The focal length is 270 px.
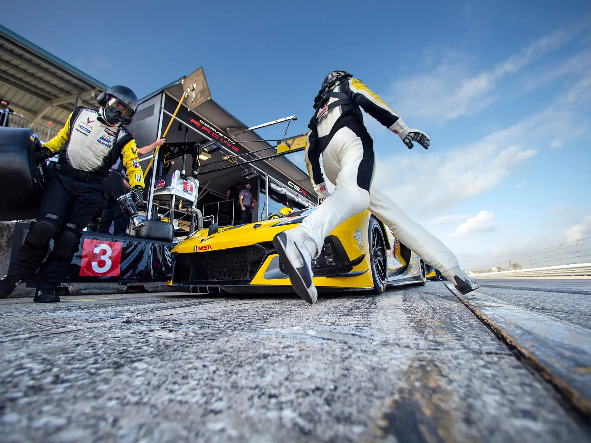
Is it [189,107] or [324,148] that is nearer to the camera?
[324,148]

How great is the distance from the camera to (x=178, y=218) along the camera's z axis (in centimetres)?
841

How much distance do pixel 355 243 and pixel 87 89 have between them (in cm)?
847

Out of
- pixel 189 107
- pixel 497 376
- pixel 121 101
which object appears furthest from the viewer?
pixel 189 107

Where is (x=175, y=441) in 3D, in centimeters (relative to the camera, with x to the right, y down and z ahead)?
(-11, 20, 23)

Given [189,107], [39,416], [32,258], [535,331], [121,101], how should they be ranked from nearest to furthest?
[39,416]
[535,331]
[32,258]
[121,101]
[189,107]

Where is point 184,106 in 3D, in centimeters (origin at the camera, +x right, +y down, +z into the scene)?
(-279, -288, 649)

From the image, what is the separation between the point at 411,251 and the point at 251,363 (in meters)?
2.77

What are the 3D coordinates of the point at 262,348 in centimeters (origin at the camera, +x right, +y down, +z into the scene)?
(-7, 24, 51)

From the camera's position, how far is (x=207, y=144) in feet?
24.8

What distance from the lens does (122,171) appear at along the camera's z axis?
104 inches

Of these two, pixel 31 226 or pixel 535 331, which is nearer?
pixel 535 331

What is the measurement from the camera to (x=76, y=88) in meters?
6.75

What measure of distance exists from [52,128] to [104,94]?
936cm

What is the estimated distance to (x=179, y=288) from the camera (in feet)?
6.78

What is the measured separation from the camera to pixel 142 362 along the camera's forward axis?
1.41ft

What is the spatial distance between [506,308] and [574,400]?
0.78 m

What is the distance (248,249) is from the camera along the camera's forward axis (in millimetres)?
1843

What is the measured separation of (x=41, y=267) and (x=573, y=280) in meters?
8.02

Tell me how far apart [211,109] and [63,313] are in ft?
23.0

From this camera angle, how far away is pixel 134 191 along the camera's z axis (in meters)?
2.42

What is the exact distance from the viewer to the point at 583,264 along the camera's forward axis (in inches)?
458

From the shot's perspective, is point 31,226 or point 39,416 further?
point 31,226
